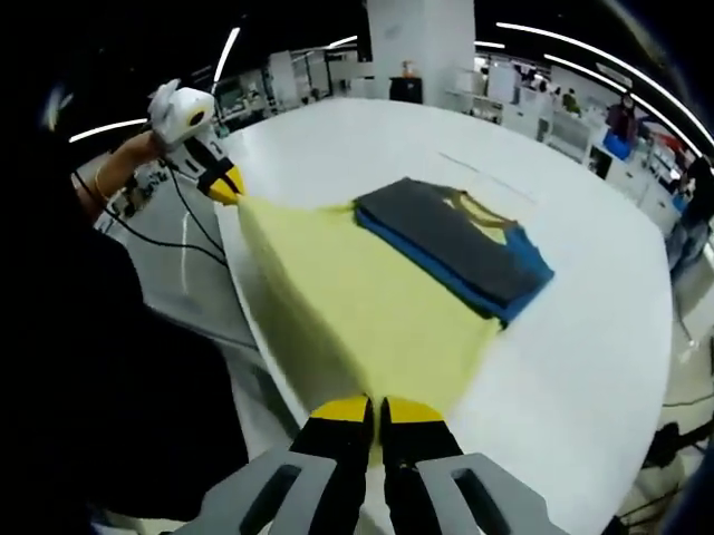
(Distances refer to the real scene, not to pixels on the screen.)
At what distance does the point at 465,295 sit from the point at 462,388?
10.5 cm

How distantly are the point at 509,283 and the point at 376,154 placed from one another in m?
0.49

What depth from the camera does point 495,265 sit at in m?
0.28

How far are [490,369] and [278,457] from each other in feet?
0.74

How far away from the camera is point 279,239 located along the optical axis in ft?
0.71

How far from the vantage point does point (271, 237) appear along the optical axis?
213mm

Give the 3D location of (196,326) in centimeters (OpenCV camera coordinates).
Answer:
(-18.7, 4.3, 20.2)

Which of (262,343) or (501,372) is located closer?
(501,372)

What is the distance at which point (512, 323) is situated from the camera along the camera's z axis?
0.24 m

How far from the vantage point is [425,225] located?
0.33 m

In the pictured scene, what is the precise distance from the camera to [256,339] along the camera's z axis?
265 mm

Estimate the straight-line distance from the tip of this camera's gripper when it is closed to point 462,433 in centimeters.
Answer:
12.5

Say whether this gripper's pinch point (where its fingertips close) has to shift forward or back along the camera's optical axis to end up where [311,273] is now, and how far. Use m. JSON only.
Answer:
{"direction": "forward", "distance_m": 0.073}

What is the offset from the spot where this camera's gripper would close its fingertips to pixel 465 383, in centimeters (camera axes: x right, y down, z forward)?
(8.1, 4.1, 7.7)

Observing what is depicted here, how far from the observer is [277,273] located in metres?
0.20

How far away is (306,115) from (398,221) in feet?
4.31

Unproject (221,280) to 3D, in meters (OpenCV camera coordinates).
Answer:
(-0.238, -0.009, 0.323)

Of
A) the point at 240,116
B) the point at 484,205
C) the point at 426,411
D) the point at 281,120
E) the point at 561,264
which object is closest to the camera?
the point at 426,411

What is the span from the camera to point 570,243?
0.32 m

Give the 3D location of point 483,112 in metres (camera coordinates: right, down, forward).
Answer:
(1.385, -2.145, 2.078)

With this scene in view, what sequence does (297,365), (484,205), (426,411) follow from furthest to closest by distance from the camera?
(484,205) → (297,365) → (426,411)

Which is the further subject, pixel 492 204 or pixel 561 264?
pixel 492 204

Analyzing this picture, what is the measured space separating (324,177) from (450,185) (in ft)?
0.92

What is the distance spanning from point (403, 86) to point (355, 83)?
0.73 metres

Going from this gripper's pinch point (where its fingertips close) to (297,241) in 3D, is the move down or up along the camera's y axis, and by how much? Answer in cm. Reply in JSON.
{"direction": "up", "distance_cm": 10.0}

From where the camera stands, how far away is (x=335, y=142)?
664mm

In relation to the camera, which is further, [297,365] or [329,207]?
[329,207]
